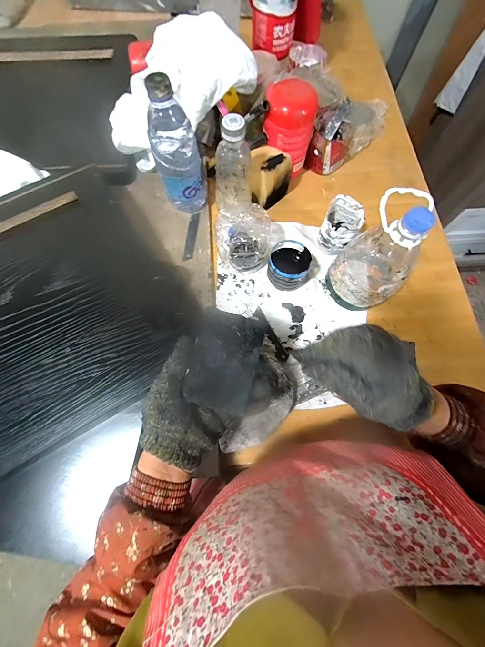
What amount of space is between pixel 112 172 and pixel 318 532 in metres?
0.597

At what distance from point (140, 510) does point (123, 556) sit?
1.30 inches

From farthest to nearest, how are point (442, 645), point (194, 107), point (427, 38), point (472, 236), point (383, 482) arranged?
point (472, 236)
point (427, 38)
point (194, 107)
point (383, 482)
point (442, 645)

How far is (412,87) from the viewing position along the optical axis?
1050mm

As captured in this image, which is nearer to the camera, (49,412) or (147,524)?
(147,524)

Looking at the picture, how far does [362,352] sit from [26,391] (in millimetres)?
405

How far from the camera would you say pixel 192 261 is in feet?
1.525

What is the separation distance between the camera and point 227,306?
45.1cm

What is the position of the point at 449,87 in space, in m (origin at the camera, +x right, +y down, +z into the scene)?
(0.723, -0.823, 0.940)

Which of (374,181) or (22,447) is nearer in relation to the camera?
(22,447)

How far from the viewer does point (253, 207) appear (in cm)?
41.6

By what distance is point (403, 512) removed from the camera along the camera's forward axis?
203mm

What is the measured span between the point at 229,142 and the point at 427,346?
432 millimetres

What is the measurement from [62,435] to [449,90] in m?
1.475

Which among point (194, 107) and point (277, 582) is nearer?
point (277, 582)

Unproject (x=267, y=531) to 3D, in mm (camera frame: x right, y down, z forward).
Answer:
(17, 141, 182)

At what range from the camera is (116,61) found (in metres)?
0.601

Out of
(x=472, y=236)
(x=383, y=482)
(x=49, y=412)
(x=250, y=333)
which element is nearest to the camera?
(x=383, y=482)

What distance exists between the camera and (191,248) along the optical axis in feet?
1.552

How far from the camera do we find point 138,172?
0.520 meters

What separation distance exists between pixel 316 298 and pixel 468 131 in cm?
100.9

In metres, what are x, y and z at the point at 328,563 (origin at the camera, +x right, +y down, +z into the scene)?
(0.053, 0.147, 0.165)

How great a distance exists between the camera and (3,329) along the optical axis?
1.222 feet
